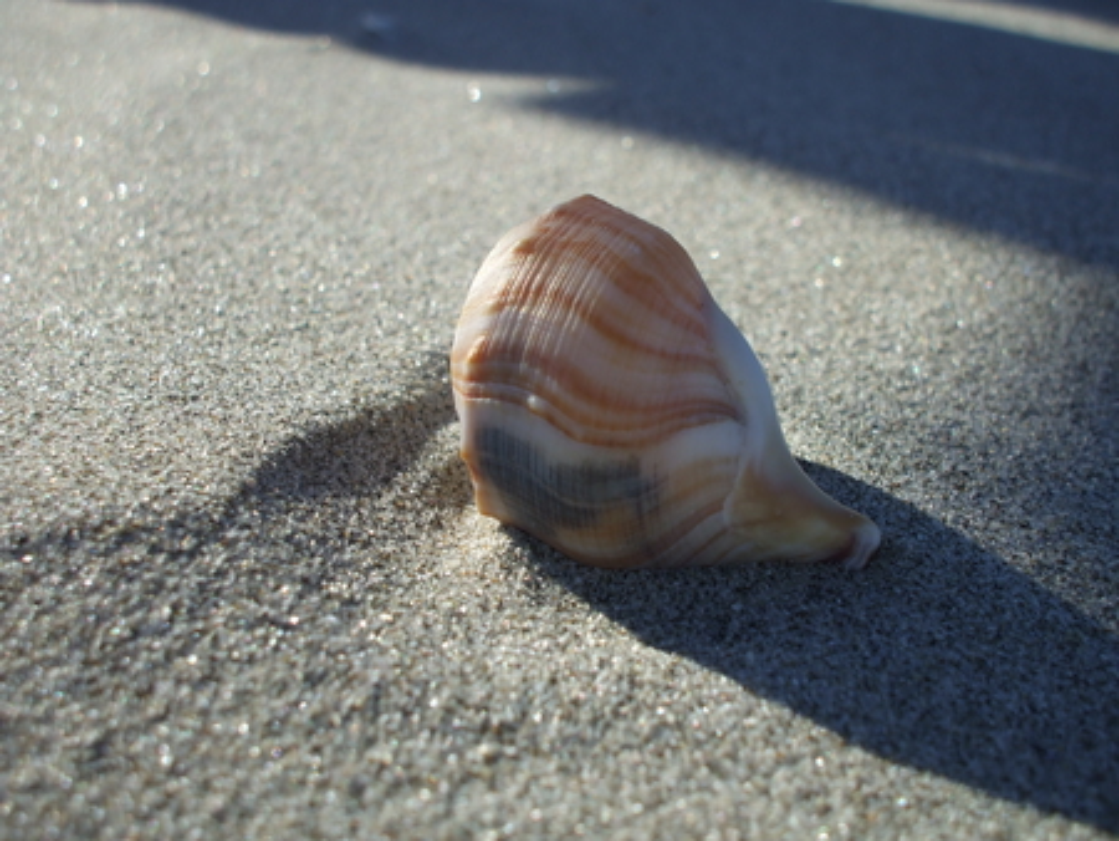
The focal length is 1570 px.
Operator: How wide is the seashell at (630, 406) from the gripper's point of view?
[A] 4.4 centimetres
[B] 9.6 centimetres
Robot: [A] 4.4 centimetres
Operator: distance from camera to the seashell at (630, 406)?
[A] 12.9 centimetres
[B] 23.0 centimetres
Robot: [B] 23.0 centimetres
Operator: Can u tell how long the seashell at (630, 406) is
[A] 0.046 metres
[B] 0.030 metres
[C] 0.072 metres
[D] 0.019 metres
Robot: [C] 0.072 metres
